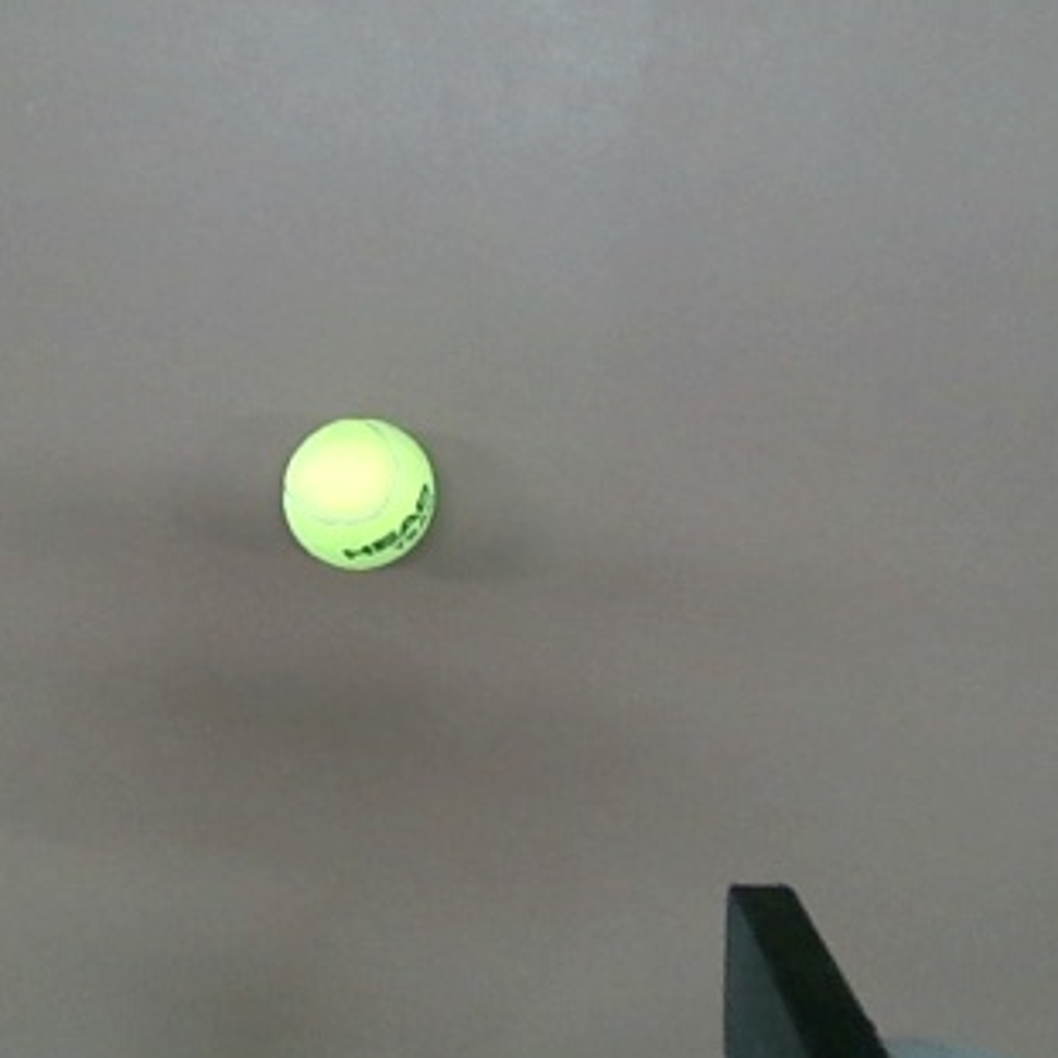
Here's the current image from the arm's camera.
I'm wondering whether the tennis ball located at (x=360, y=496) is less wide than 4 cm. -> No.
the depth at the tennis ball located at (x=360, y=496)? Tell me briefly. -> Along the camera's viewing axis, the tennis ball located at (x=360, y=496) is 56.2 cm out.
